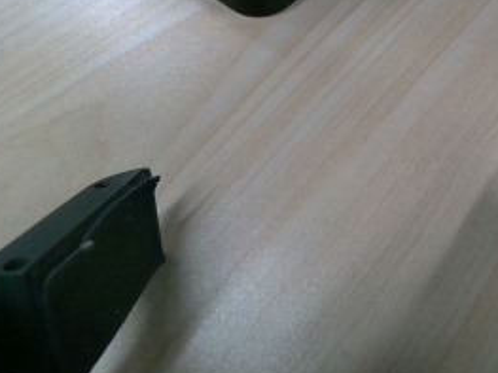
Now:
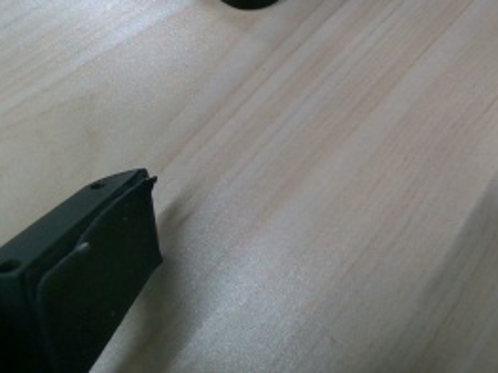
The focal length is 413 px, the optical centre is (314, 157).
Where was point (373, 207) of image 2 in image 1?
[385, 217]
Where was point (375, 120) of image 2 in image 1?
[386, 128]
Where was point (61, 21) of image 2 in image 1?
[69, 28]
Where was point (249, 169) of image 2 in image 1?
[259, 179]
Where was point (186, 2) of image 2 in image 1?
[194, 10]
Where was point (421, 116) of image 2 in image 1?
[432, 125]
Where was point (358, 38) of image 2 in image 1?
[368, 46]
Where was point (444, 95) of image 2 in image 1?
[454, 103]
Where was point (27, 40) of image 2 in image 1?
[35, 48]
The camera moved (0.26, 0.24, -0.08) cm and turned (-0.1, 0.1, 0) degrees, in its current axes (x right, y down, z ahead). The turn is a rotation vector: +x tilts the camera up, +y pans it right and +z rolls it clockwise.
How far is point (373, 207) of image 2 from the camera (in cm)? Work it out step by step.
Match in image 1: (385, 217)
Lens distortion: small
With the camera's turn undone = (385, 217) rotated by (0.1, -0.1, 0) degrees = (384, 216)
Disparity in x = 384 - 373 = 11 px
Pixels from centre = 384 - 314 = 70 px
Depth = (focal length * move right - pixels from centre * move ahead) / disparity = (413 * 0.26 - 70 * (-0.08)) / 11 = (107.38 - (-5.6)) / 11 = 112.98 / 11 = 10.3 cm
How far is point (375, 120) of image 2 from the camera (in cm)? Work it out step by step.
Match in image 1: (386, 128)
Lens distortion: small
With the camera's turn undone = (386, 128) rotated by (0.1, -0.1, 0) degrees = (385, 127)
Disparity in x = 385 - 375 = 10 px
Pixels from centre = 385 - 314 = 71 px
Depth = (focal length * move right - pixels from centre * move ahead) / disparity = (413 * 0.26 - 71 * (-0.08)) / 10 = (107.38 - (-5.68)) / 10 = 113.06 / 10 = 11.3 cm
